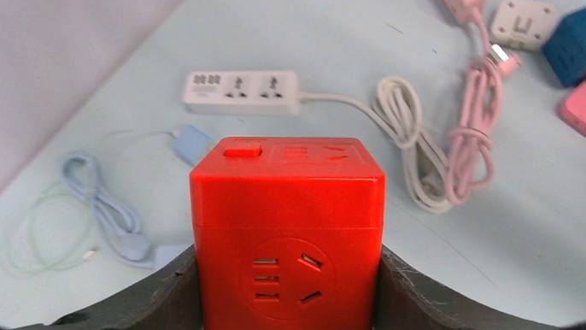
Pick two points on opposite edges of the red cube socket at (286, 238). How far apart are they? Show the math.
True span: about 5.6 cm
Edge pixels: (195, 238), (382, 238)
Span in the image = 382 - 195 = 187 px
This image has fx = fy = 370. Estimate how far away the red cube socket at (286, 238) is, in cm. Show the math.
Distance = focal length * true span / span in the image = 370 * 5.6 / 187 = 11.1 cm
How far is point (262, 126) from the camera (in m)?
0.50
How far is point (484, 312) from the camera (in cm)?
7.7
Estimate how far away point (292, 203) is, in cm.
10.6
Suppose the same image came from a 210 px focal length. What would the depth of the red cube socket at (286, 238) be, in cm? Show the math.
Distance = focal length * true span / span in the image = 210 * 5.6 / 187 = 6.3 cm
